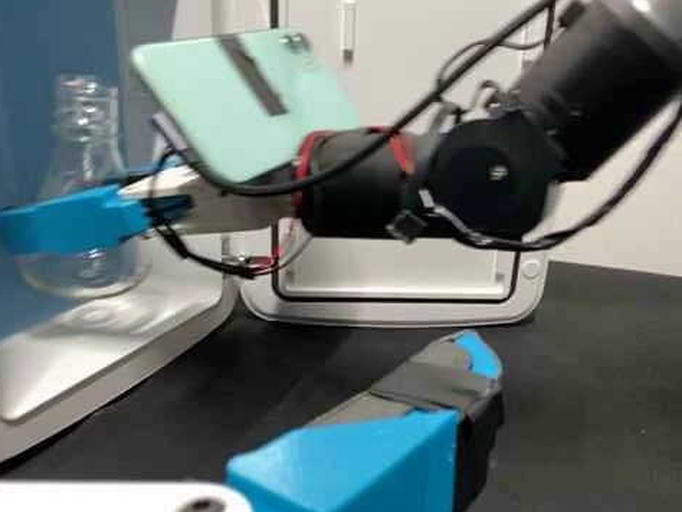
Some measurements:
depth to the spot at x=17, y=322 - 0.474 m
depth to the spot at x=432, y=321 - 0.551 m
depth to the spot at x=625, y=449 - 0.383 m
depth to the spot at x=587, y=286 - 0.655 m
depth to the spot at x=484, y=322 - 0.557 m
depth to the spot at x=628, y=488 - 0.348 m
